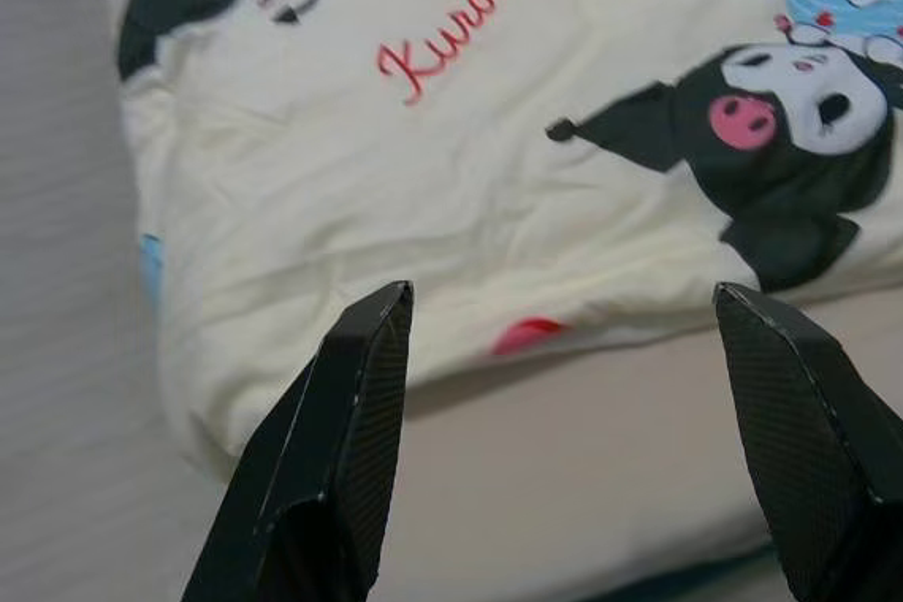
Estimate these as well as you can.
what depth is the pink snout @ (745, 124) at
Answer:
About 0.395 metres
Find the true width of the pink snout @ (745, 124).
Answer:
About 0.039 metres
